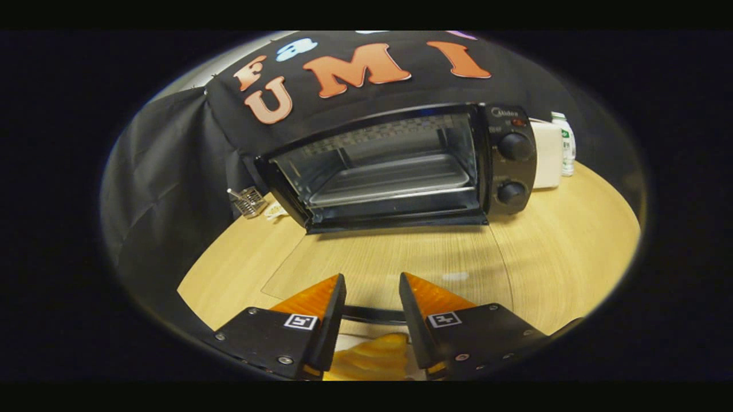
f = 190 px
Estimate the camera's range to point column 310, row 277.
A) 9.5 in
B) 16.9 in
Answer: A
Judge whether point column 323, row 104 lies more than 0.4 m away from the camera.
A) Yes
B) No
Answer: A
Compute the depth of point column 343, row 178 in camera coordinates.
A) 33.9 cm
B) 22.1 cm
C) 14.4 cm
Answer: A
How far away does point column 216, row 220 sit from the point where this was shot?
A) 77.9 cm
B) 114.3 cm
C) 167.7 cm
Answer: A
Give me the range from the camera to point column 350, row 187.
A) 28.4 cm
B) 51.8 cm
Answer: A
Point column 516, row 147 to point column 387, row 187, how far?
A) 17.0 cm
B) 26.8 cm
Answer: A
